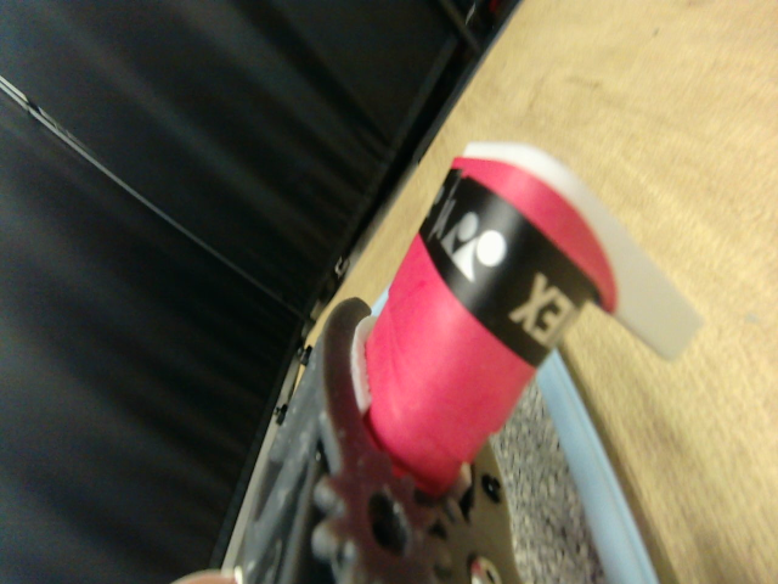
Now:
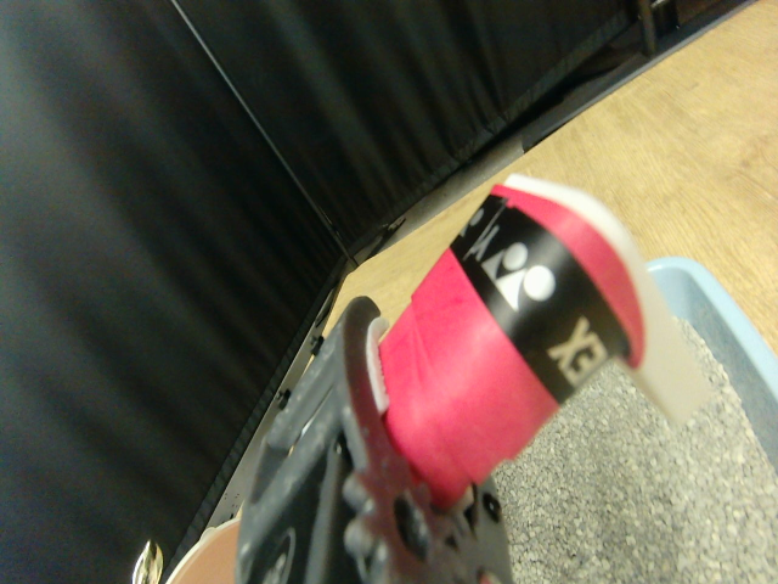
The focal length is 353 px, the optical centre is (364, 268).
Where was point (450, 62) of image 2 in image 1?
[328, 122]
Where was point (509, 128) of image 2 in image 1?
[403, 153]
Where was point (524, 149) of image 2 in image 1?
[416, 166]
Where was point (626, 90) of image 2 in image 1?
[468, 91]
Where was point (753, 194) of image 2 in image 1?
[538, 126]
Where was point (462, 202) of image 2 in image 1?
[382, 227]
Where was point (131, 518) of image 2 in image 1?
out of view
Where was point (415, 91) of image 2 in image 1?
[311, 154]
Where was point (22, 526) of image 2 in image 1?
out of view
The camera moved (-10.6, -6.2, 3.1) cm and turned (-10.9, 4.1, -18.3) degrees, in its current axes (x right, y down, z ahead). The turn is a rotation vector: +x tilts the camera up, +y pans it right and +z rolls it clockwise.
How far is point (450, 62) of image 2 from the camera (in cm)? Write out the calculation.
Match in image 1: (328, 122)
Lens distortion: small
With the camera's turn undone = (328, 122) rotated by (10.9, -4.1, 18.3) degrees = (362, 27)
Shift in x = 362 - 450 = -88 px
Pixels from centre = 362 - 364 = -2 px
Depth = (focal length · move right - pixels from centre · move ahead) / shift = (353 · (-10.6) - (-2) · 3.1) / (-88) = (-3741.8 - (-6.2)) / (-88) = -3735.6 / (-88) = 42.4 cm
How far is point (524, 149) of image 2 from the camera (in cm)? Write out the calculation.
Match in image 1: (416, 166)
Lens distortion: small
With the camera's turn undone = (416, 166) rotated by (10.9, -4.1, 18.3) degrees = (436, 110)
Shift in x = 436 - 524 = -88 px
Pixels from centre = 436 - 364 = 72 px
Depth = (focal length · move right - pixels from centre · move ahead) / shift = (353 · (-10.6) - 72 · 3.1) / (-88) = (-3741.8 - 223.2) / (-88) = -3965 / (-88) = 45.1 cm
